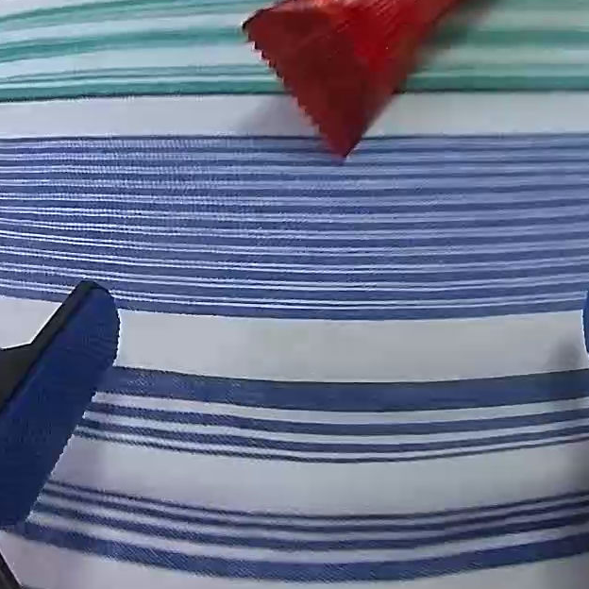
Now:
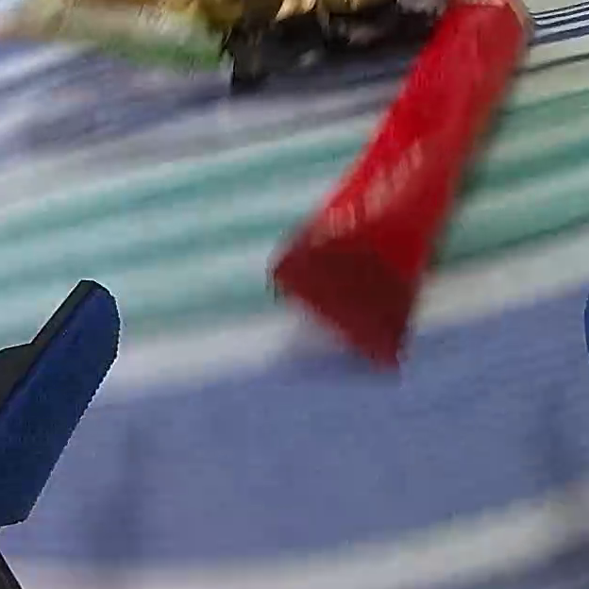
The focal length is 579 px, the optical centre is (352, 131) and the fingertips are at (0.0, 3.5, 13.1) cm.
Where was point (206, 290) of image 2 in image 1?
[195, 74]
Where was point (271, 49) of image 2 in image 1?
out of view
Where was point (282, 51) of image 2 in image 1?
out of view
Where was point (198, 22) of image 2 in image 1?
out of view
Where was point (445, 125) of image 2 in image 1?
out of view
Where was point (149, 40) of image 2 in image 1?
out of view
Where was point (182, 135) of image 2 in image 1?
out of view
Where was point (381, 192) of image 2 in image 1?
out of view
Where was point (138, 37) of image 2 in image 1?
out of view
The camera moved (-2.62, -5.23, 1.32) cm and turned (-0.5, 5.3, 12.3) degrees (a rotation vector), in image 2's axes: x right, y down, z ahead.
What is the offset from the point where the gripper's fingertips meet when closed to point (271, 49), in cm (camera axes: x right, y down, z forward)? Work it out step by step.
Match in image 1: out of view, so can't triangulate
Estimated depth ~ 18.0 cm
Right of the camera = (x - centre x) * depth / focal length = (271 - 352) * 18.0 / 579 = -2.5 cm
Down from the camera = (y - centre y) * depth / focal length = (49 - 131) * 18.0 / 579 = -2.5 cm
Offset = (right, down, depth) - fingertips = (-2.5, -2.5, 18.0) - (0.0, 3.5, 13.1) = (-2.5, -6.0, 4.9) cm
Between the fingers? no
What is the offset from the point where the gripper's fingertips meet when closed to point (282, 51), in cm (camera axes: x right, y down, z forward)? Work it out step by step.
Match in image 1: out of view, so can't triangulate
Estimated depth ~ 18.2 cm
Right of the camera = (x - centre x) * depth / focal length = (282 - 352) * 18.2 / 579 = -2.2 cm
Down from the camera = (y - centre y) * depth / focal length = (51 - 131) * 18.2 / 579 = -2.5 cm
Offset = (right, down, depth) - fingertips = (-2.2, -2.5, 18.2) - (0.0, 3.5, 13.1) = (-2.2, -6.0, 5.1) cm
Between the fingers? no
